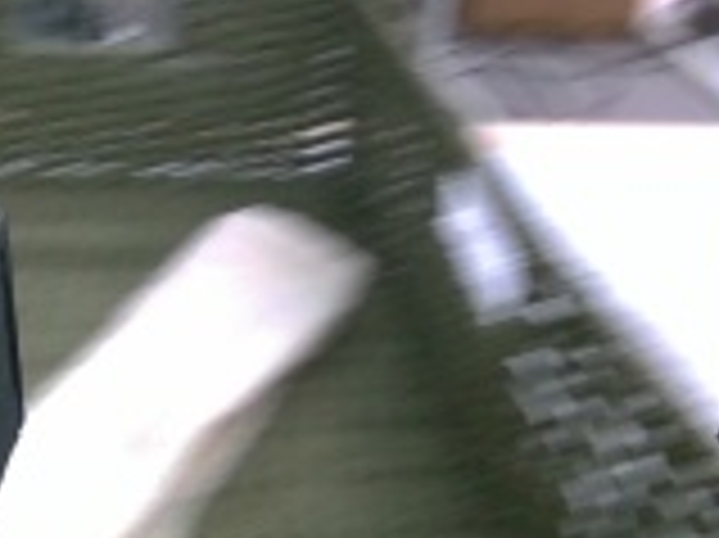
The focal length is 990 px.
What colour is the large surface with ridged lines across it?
Dark green
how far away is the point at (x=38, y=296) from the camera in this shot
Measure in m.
0.408 m
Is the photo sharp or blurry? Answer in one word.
Blurry
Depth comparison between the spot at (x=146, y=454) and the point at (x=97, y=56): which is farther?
the point at (x=97, y=56)
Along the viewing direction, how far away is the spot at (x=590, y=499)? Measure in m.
0.287 m
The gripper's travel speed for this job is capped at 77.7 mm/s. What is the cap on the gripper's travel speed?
The gripper's travel speed is capped at 77.7 mm/s.
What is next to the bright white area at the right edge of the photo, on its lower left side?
A patch of small greyish blocky shapes
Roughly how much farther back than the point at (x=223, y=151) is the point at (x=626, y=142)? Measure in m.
0.148 m
